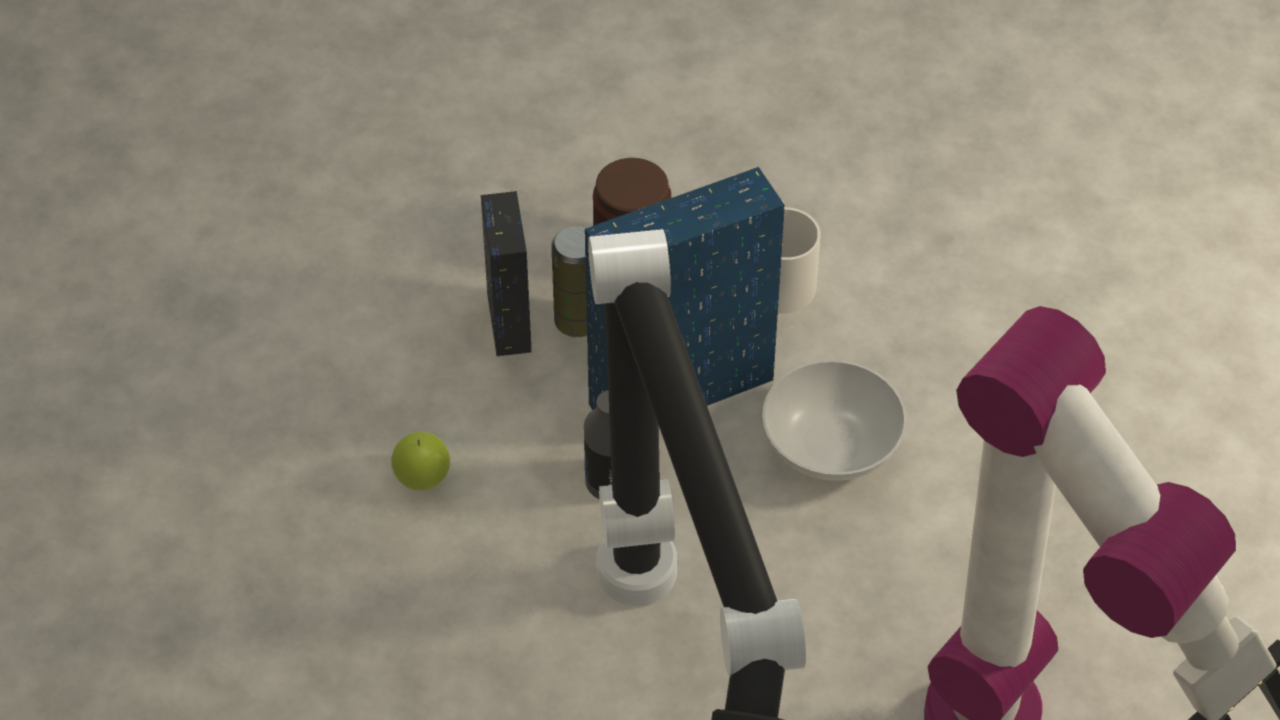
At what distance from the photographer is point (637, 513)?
8.754 feet

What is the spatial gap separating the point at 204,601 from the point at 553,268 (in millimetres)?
516

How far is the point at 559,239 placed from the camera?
289.5cm

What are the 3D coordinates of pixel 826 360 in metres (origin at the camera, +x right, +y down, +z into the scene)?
(0.201, 0.001, 2.899)

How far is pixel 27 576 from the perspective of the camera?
2785 mm

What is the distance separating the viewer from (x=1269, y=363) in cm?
296.1

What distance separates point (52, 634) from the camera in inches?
107.89

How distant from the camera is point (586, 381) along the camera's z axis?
294.5 cm

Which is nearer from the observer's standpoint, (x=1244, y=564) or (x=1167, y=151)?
(x=1244, y=564)

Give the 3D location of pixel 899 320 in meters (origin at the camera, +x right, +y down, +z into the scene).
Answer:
(0.289, -0.044, 2.999)

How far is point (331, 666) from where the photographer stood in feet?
8.91

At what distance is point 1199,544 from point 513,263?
92.7cm

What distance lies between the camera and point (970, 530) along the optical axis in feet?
9.26

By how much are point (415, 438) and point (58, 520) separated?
1.263 feet

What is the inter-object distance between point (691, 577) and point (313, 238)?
2.067 feet

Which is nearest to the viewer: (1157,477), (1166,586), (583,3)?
(1166,586)

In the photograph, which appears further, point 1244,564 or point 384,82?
point 384,82

